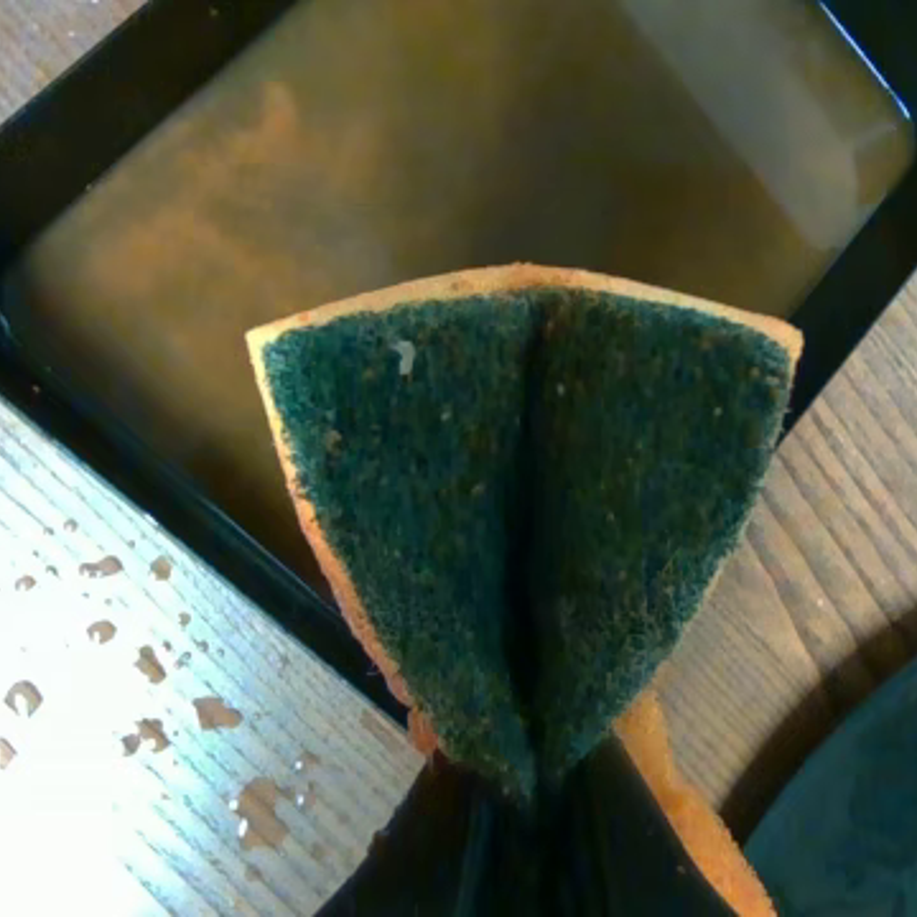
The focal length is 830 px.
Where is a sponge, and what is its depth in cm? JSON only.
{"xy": [523, 408], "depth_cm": 7.9}
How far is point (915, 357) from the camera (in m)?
0.299
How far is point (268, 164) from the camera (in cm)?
22.5
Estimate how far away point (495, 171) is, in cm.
24.5
